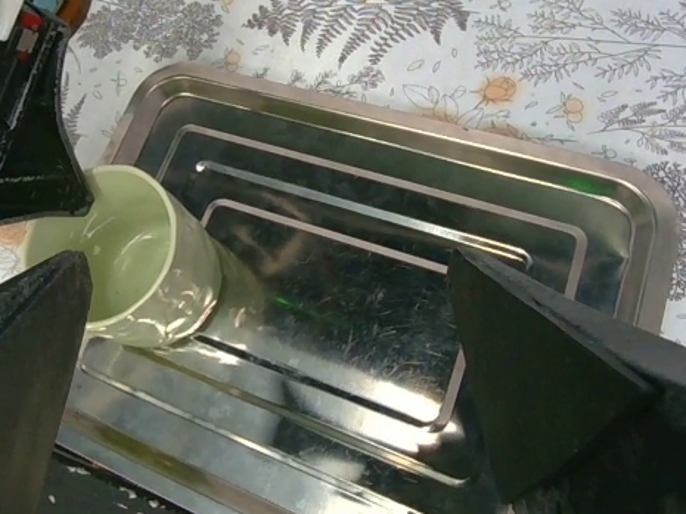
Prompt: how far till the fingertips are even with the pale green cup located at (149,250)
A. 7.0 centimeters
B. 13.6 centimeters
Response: B.

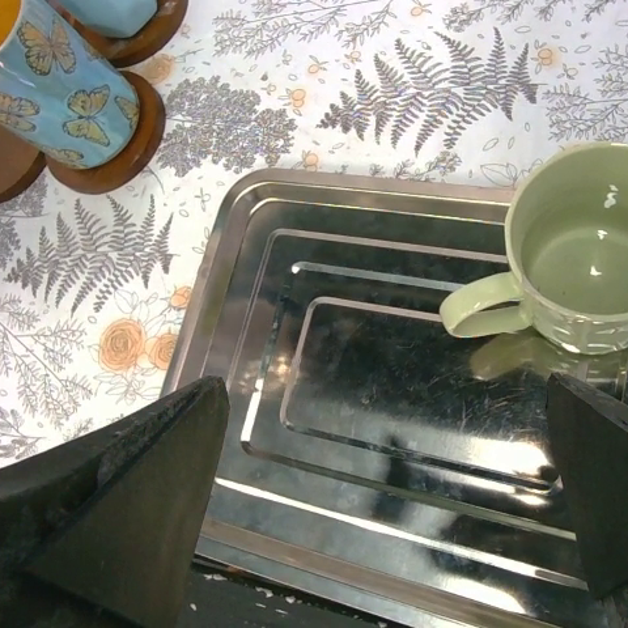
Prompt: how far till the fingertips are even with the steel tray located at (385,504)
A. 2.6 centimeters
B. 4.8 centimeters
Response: B.

